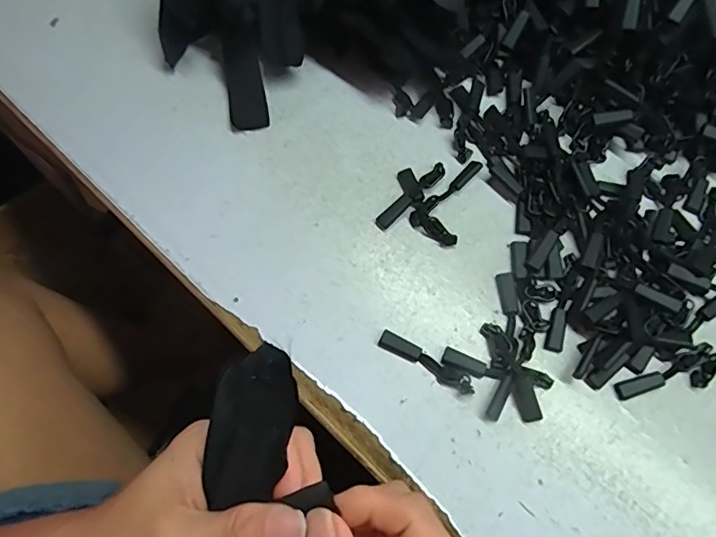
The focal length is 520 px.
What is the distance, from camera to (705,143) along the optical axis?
1.016 ft

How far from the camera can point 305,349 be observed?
0.939 ft

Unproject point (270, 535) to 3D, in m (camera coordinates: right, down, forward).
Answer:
(-0.034, 0.105, 0.202)

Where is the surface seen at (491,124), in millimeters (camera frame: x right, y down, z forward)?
(86, -93, 335)

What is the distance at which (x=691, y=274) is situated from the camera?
0.931ft

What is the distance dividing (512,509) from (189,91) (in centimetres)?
32.2

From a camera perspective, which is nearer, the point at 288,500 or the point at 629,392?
the point at 288,500

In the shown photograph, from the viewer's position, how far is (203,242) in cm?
31.3

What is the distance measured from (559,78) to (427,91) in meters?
0.083

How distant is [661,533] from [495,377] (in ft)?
0.348

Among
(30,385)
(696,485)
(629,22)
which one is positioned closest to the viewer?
(696,485)

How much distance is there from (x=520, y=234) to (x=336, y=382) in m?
0.140

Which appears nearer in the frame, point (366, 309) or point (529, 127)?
point (366, 309)

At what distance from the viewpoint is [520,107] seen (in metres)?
0.337

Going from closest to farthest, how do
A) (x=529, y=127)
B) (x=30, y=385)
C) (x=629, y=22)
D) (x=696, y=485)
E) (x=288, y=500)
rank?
(x=288, y=500)
(x=696, y=485)
(x=629, y=22)
(x=529, y=127)
(x=30, y=385)

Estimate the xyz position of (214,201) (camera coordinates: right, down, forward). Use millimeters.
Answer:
(-90, -42, 322)

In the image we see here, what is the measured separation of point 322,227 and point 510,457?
0.165 metres

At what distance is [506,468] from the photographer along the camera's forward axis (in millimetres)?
264

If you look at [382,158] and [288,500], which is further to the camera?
[382,158]

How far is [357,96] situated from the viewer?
350 millimetres

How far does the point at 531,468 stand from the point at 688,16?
10.33 inches

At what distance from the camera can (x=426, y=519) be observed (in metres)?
0.203

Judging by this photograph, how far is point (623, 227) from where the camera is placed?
290 mm
